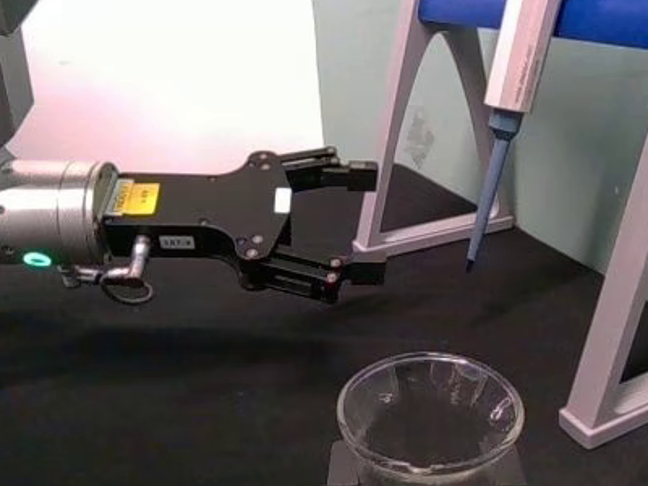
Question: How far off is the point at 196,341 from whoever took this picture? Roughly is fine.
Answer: Close to 47 cm.

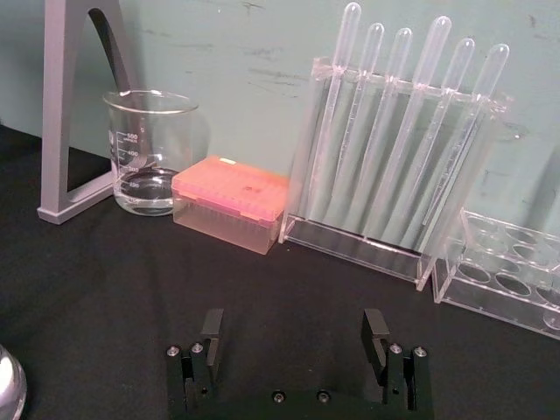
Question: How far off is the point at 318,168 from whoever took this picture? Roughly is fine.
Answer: Close to 39 cm.

